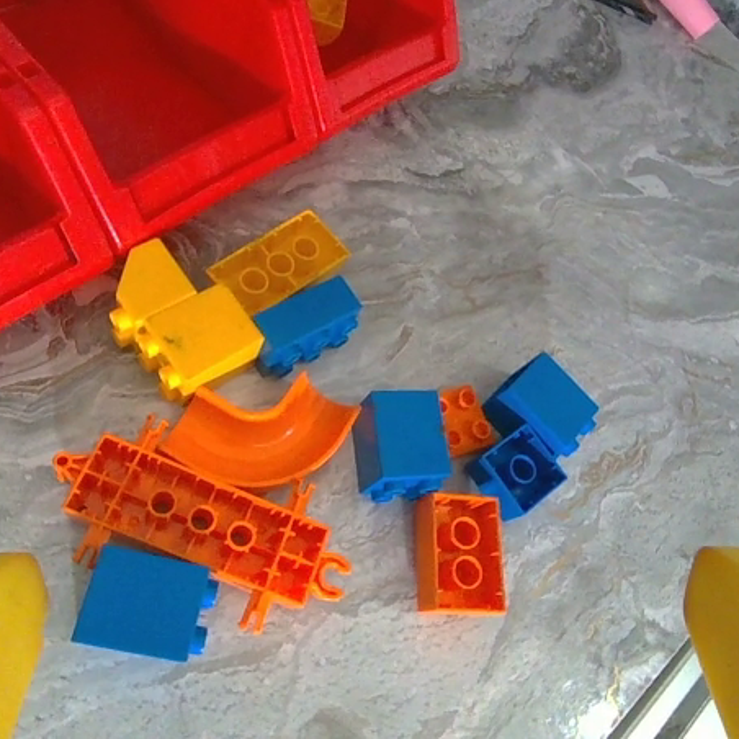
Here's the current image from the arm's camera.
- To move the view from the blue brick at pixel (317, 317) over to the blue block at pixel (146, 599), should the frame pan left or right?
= left
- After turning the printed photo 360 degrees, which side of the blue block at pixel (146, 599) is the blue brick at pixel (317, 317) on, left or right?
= right
